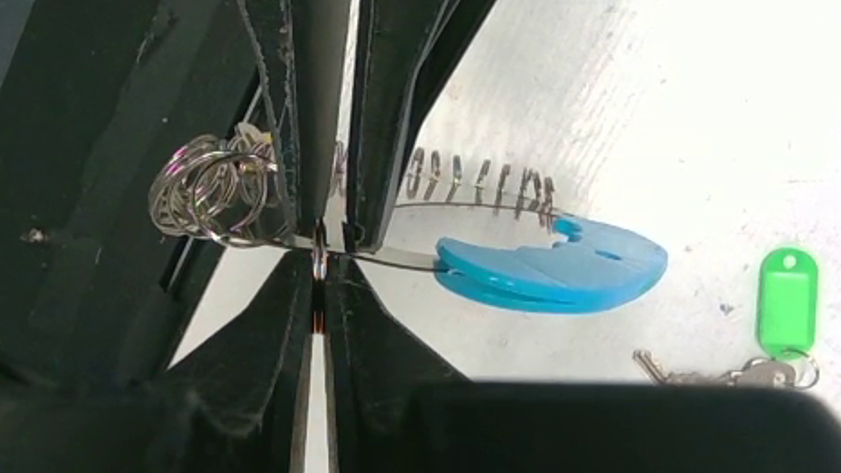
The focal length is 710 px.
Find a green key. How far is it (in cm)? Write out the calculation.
Position in the image: (782, 302)
Endpoints: (784, 358), (790, 248)
Size in the image = √((790 − 784)² + (358 − 248)²) = 110 px
True size ≈ 4.8 cm
Distance from the camera = focal length × true size ÷ size in the image = 710 × 4.8 ÷ 110 = 31.0 cm
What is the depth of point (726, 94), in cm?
31.0
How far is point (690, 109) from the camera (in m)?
0.31
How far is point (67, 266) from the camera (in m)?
0.40
